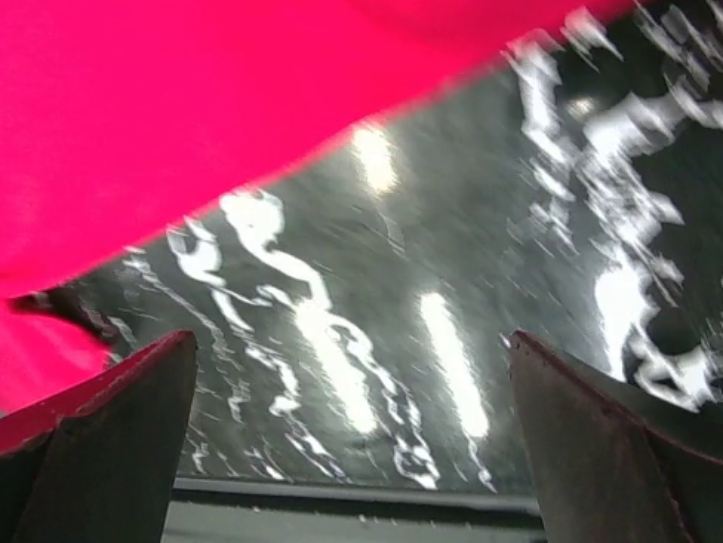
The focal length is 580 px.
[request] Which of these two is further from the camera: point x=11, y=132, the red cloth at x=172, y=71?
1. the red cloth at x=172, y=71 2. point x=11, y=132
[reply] 2
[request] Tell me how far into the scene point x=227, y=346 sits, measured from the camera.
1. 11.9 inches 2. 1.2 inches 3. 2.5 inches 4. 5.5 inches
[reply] 1
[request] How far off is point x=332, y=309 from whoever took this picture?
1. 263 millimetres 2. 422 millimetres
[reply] 1
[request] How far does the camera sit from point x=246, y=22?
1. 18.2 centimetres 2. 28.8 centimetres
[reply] 1
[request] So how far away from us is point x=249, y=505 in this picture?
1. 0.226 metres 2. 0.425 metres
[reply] 2
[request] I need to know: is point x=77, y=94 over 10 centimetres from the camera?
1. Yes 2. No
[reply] 1
